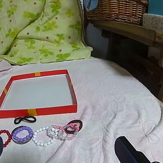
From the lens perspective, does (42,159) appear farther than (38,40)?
No

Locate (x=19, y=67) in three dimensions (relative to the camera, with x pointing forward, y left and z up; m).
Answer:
(0.762, 0.374, 0.096)

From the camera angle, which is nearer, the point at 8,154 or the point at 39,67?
the point at 8,154

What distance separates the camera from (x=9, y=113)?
1.189ft

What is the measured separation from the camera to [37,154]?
270mm

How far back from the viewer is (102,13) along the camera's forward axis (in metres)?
0.747

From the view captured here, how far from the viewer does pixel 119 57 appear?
1.226m

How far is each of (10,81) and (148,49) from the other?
0.895 m

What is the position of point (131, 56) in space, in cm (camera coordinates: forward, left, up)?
(99.2, -39.5, 19.9)

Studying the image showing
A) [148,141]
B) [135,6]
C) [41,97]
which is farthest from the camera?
[135,6]

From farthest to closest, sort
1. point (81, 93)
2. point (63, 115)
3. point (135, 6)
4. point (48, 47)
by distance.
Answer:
point (48, 47) → point (135, 6) → point (81, 93) → point (63, 115)

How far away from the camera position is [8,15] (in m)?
0.873

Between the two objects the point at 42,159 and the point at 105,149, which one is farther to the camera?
the point at 105,149

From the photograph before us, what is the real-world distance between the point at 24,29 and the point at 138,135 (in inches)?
40.18

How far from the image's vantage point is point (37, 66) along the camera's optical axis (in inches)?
30.03

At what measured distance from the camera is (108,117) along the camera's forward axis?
394mm

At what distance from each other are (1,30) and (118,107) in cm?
103.0

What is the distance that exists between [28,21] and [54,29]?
0.223 m

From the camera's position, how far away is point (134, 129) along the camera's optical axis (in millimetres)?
352

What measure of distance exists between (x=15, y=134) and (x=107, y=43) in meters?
1.161

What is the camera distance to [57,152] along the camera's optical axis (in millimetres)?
279

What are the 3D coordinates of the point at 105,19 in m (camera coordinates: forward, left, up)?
(0.763, -0.157, 0.382)

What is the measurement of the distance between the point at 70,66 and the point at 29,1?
647mm
